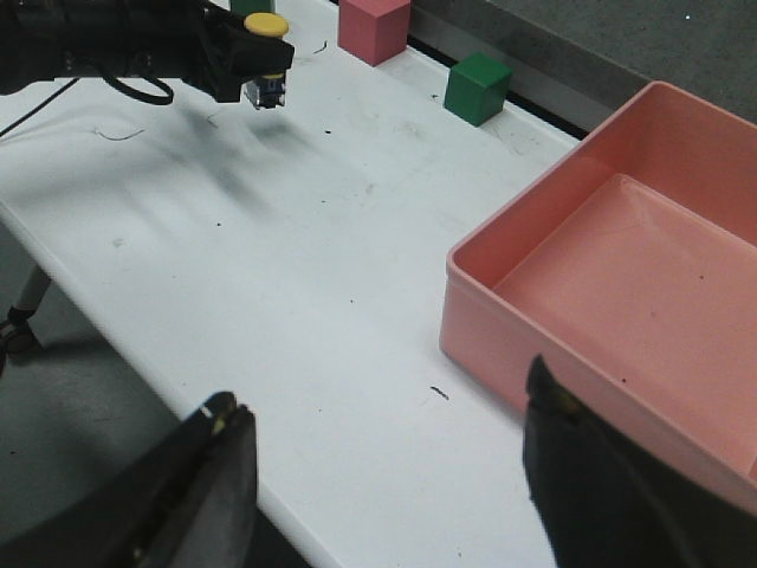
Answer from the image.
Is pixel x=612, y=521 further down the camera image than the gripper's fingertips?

yes

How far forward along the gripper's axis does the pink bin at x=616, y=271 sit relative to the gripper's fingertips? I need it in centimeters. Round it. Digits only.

38

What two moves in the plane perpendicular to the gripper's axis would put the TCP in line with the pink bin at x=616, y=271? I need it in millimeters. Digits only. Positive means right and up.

203, -107

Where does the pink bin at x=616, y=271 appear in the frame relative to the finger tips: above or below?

above

